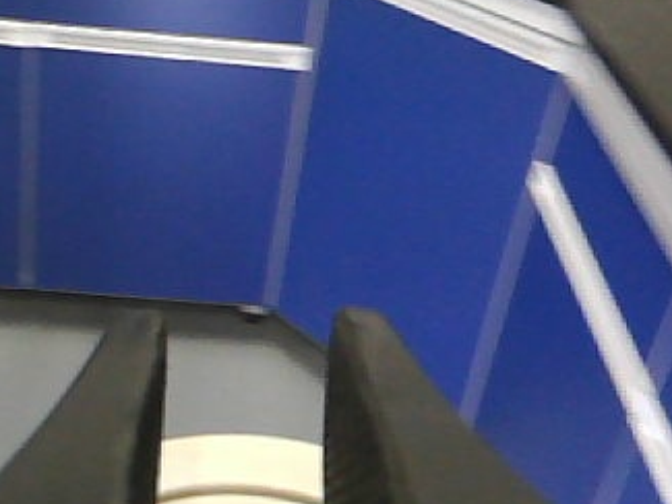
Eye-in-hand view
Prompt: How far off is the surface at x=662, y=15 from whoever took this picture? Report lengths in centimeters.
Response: 105.3

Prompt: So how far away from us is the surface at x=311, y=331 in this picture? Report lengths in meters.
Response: 1.674

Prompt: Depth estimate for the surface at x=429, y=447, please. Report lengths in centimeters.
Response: 9.1

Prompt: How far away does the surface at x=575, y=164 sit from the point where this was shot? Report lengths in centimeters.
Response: 111.0

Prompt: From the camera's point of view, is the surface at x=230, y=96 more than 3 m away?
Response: No

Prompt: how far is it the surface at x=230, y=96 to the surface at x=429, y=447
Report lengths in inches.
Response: 55.1

